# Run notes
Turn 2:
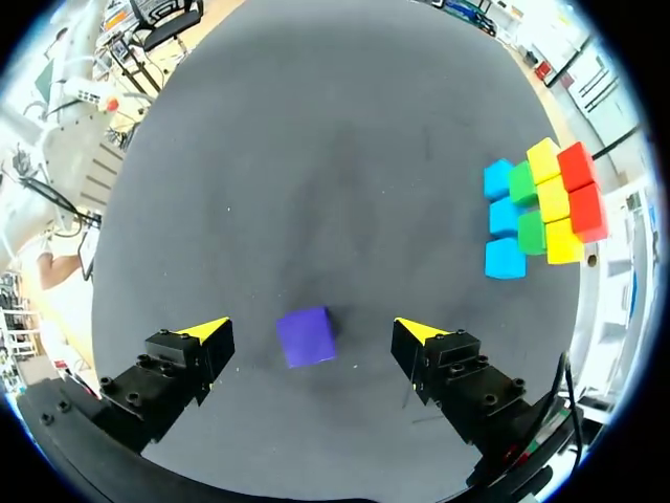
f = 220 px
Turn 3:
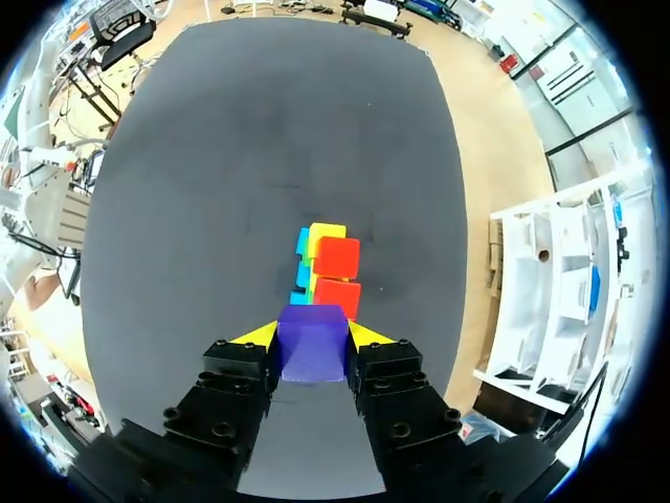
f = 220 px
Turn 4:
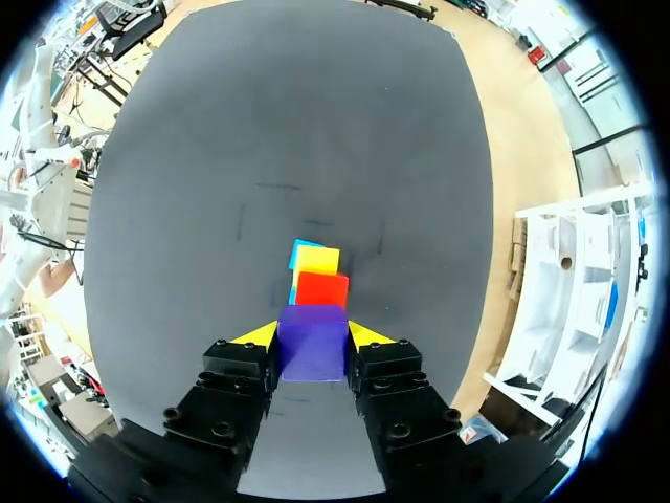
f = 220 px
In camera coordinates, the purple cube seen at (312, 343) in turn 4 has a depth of 8 cm.
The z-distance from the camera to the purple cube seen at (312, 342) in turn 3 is 8 cm.
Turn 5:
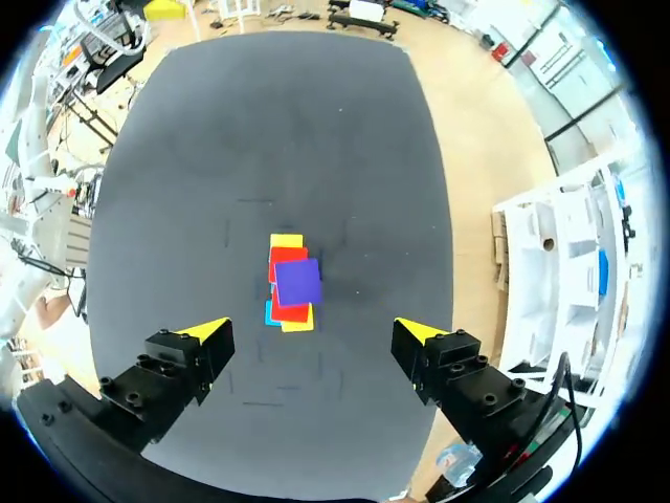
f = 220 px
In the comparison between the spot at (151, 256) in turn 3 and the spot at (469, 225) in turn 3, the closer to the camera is the spot at (151, 256) in turn 3.
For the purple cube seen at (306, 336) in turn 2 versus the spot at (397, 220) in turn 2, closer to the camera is the purple cube seen at (306, 336) in turn 2.
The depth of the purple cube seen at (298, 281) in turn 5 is 18 cm.
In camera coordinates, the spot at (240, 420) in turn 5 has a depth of 25 cm.
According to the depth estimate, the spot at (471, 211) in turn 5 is 115 cm from the camera.
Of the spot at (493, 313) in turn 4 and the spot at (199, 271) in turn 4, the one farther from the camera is the spot at (493, 313) in turn 4.
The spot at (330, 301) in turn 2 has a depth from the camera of 15 cm.
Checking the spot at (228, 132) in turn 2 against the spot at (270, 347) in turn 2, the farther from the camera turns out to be the spot at (228, 132) in turn 2.
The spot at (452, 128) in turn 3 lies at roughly 35 cm from the camera.
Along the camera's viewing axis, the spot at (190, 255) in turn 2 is 15 cm out.
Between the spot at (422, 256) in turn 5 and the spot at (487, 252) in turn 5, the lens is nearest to the spot at (422, 256) in turn 5.
